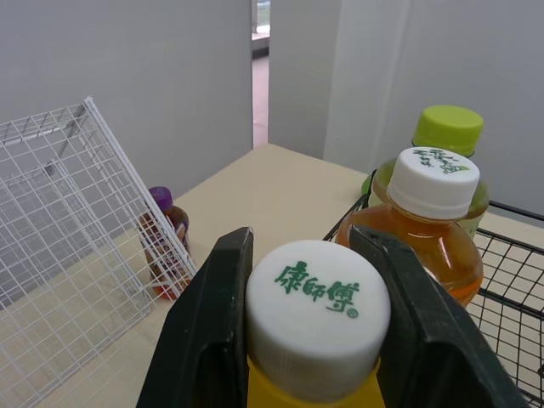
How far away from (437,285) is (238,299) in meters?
0.04

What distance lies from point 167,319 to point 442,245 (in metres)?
0.11

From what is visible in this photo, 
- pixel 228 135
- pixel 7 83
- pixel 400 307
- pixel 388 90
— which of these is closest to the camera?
pixel 400 307

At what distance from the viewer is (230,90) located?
0.77 m

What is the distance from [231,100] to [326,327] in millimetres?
776

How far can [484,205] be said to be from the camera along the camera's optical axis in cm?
18.4

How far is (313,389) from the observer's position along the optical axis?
0.221 ft

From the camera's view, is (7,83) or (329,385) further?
(7,83)

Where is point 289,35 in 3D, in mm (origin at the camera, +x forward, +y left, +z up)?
(786, -39, 405)

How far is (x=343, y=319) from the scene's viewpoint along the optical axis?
65 millimetres

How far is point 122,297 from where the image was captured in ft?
1.42

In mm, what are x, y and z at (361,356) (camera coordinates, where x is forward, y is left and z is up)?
(64, -17, -29)

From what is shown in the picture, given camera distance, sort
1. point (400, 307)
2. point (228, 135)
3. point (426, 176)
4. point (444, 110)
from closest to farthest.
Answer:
point (400, 307)
point (426, 176)
point (444, 110)
point (228, 135)

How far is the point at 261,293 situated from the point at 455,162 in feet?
0.32

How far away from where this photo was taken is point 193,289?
0.07m

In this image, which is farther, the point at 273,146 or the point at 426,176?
the point at 273,146

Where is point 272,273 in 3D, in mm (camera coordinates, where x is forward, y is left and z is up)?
(75, 0, -15)

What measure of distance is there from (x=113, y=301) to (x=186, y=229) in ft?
0.48

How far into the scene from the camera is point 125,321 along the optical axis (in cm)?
40.6

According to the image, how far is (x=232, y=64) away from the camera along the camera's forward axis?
74.8 cm

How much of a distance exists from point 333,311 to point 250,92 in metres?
0.81

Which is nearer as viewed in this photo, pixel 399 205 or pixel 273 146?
pixel 399 205

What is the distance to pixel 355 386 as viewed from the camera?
0.224 ft
